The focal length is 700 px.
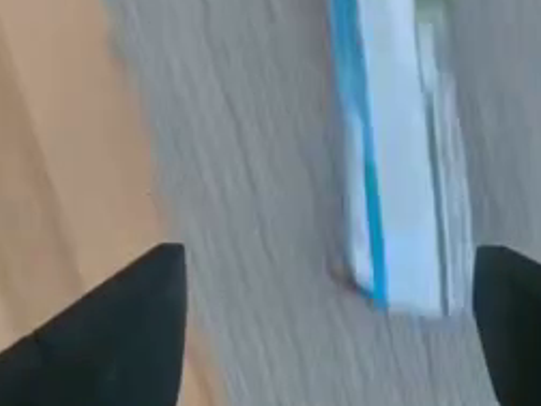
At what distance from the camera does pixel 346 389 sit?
0.685 ft

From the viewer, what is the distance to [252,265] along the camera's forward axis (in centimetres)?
19.9

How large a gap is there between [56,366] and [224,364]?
0.463 ft

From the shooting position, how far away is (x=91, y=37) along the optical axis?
18.3 centimetres

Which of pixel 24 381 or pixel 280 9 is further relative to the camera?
pixel 280 9

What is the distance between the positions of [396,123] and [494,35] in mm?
43

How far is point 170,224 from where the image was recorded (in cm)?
19.4

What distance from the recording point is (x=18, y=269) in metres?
0.195

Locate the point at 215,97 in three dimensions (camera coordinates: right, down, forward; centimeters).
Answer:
(-1.5, -2.9, 18.8)

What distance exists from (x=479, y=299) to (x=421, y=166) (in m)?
0.075

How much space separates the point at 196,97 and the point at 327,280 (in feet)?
0.209

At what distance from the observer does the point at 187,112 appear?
0.617 feet

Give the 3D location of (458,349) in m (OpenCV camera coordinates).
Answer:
(0.055, 0.043, 0.208)

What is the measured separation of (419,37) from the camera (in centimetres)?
17.2

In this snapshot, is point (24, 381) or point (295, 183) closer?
point (24, 381)

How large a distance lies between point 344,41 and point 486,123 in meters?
0.051

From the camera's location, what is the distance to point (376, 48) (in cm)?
17.0

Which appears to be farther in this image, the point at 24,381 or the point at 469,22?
the point at 469,22

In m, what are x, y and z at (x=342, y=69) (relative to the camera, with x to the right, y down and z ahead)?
(0.018, -0.033, 0.172)

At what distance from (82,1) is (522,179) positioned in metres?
0.131

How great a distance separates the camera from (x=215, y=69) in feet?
0.610
